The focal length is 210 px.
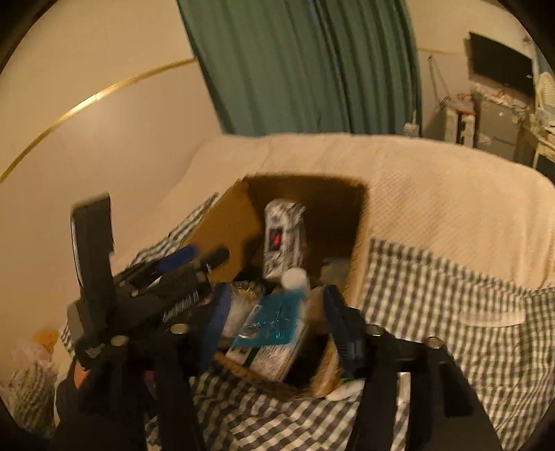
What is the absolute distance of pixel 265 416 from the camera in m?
0.194

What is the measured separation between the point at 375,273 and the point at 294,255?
13.8 centimetres

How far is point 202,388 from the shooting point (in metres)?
0.246

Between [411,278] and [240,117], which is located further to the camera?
[240,117]

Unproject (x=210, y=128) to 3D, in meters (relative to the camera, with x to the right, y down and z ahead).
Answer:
(-0.308, -0.484, 0.877)

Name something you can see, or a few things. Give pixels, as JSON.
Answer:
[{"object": "clear flat strip", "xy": [491, 317]}]

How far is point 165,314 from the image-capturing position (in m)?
0.122

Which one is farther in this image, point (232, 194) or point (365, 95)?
point (365, 95)

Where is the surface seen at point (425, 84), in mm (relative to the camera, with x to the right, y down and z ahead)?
(1310, -1313, 1193)

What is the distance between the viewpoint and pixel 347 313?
90 mm

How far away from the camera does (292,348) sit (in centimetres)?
21.3

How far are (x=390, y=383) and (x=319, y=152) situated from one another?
57.0 cm

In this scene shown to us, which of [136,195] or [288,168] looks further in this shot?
[136,195]

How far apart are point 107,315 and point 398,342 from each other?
160mm

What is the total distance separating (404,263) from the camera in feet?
0.992

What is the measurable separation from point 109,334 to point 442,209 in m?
0.480

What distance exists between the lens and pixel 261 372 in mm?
201

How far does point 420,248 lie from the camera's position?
304 millimetres
